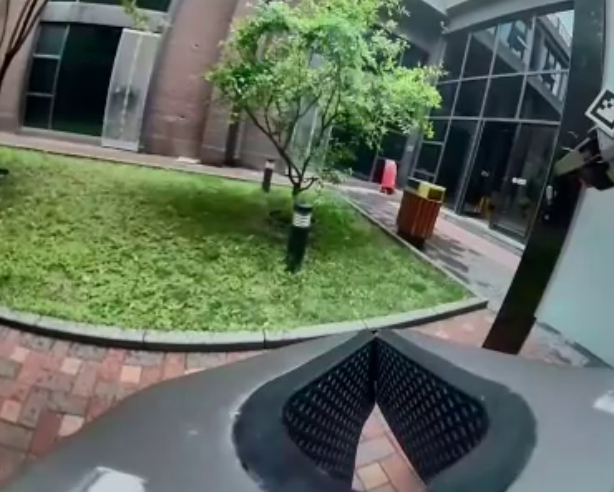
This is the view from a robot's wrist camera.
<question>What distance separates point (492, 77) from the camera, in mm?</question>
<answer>3707 mm</answer>
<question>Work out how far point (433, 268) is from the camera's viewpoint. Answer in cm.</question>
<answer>240.4 cm</answer>
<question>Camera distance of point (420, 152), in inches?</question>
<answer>236.9 in</answer>
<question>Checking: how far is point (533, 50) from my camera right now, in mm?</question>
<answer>2718 mm</answer>
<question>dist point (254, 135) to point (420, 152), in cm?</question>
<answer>441.0 cm</answer>
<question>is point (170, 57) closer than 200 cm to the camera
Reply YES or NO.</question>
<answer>NO</answer>
